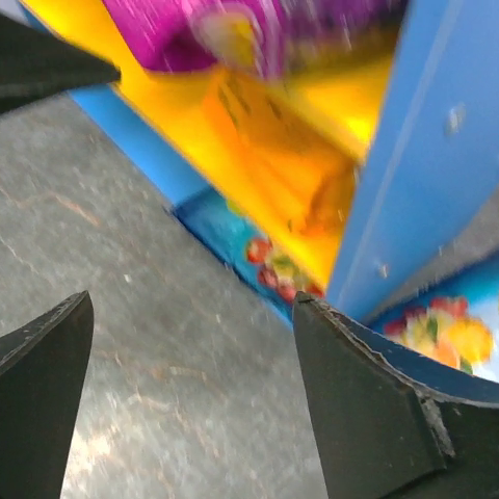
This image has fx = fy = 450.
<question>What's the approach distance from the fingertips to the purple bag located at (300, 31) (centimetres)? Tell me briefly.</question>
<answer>Approx. 8.3 centimetres.</answer>
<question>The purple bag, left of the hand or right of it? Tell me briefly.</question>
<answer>Right, as far as I can tell.</answer>
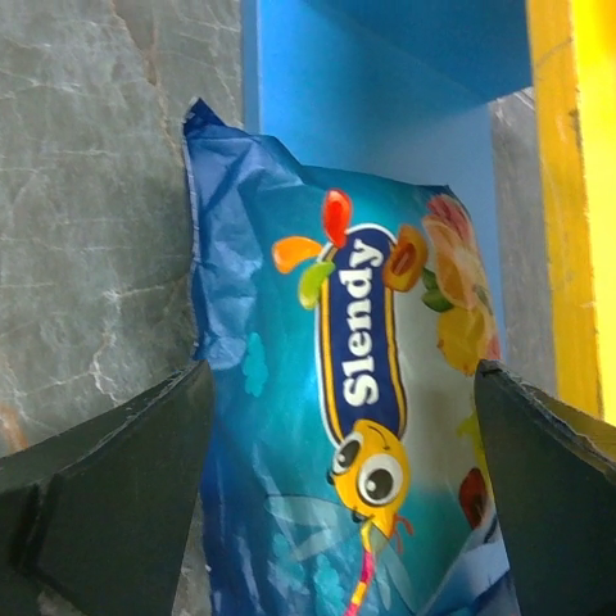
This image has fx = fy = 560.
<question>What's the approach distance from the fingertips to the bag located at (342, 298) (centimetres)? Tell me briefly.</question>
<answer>Approx. 3.9 centimetres.</answer>
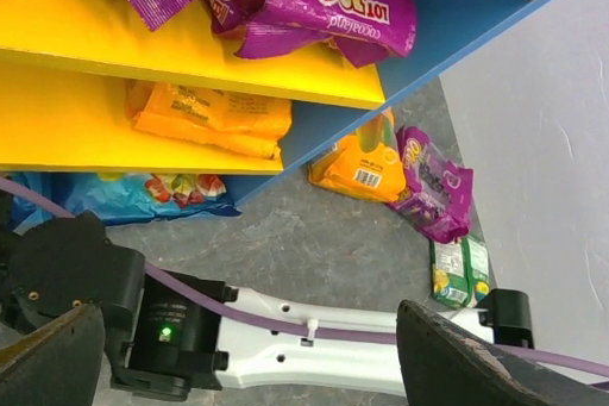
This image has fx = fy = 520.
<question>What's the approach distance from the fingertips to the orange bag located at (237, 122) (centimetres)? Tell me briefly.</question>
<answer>Approx. 26.5 centimetres.</answer>
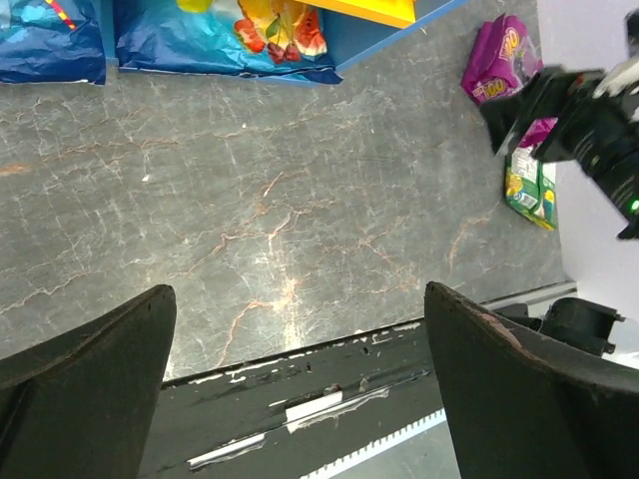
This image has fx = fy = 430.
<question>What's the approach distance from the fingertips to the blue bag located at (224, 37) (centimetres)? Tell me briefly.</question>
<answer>Approx. 25.8 centimetres.</answer>
